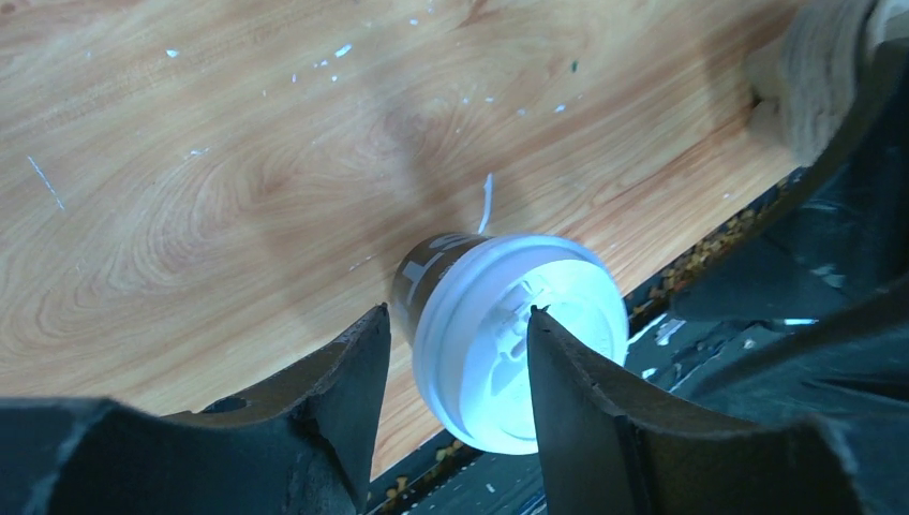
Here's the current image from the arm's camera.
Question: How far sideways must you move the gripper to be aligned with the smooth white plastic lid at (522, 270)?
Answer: Right 0.021m.

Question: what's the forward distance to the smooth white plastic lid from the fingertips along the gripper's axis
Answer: 0.014m.

